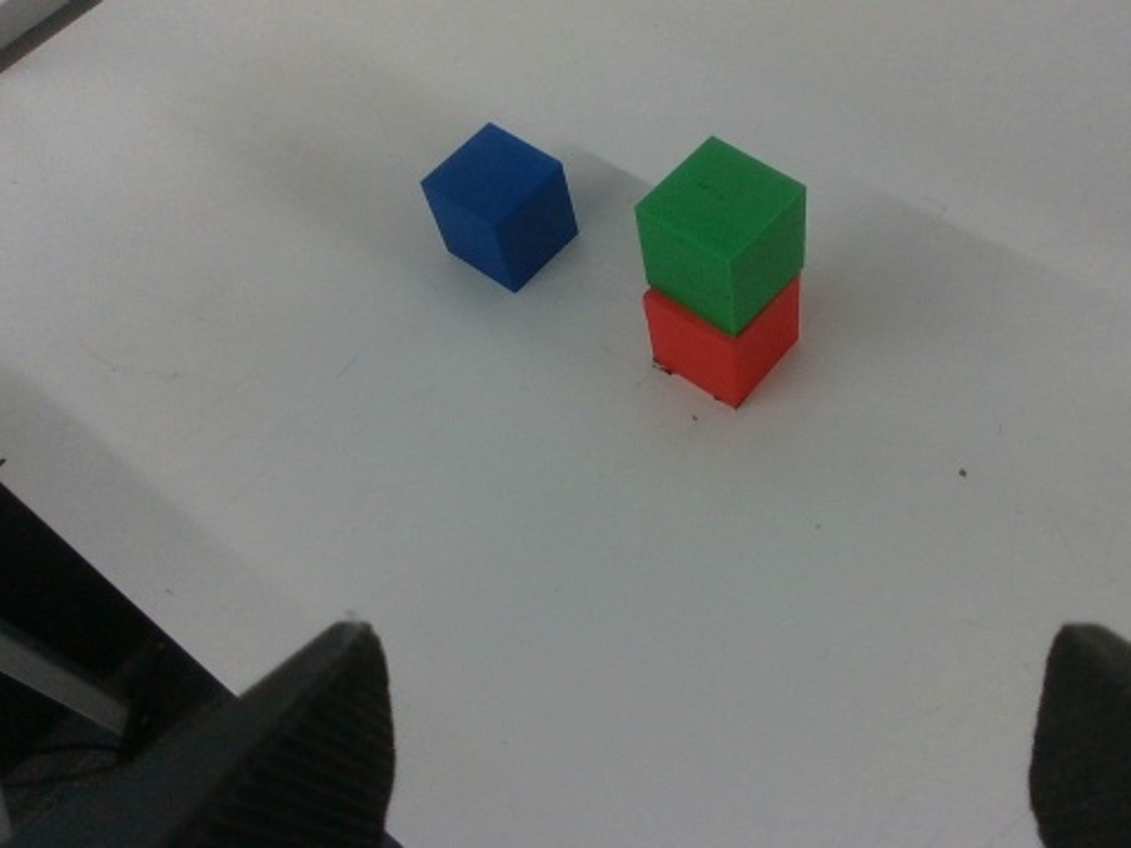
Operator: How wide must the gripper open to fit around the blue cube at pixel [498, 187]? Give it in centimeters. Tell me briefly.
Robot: Something like 6.8 cm.
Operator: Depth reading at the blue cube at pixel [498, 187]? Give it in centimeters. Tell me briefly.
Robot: 50.7 cm or so.
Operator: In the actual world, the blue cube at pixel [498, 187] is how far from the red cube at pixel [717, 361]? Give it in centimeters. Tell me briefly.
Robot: They're about 13.9 cm apart.
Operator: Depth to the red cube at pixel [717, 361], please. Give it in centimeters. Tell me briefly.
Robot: 46.4 cm, roughly.
